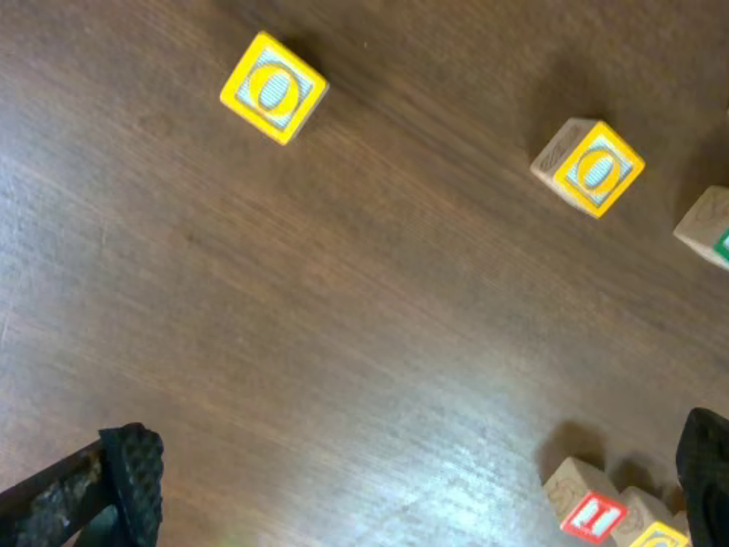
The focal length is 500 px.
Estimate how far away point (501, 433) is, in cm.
29.0
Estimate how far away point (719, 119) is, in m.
0.241
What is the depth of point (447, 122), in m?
0.230
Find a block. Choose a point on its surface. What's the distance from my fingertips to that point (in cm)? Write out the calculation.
Where the fingertips would meet: pixel (400, 448), depth: about 9.5 cm
Block: pixel (274, 90), depth: about 19.1 cm
Forward = object depth - fingertip depth = 19.1 - 9.5 = 9.6 cm
Right of the fingertips: about -5.0 cm
Down from the fingertips: about -10.5 cm
Straight-line distance = sqrt(forward^2 + right^2 + down^2) = sqrt(9.6^2 + (-5.0)^2 + (-10.5)^2) = 15.1 cm
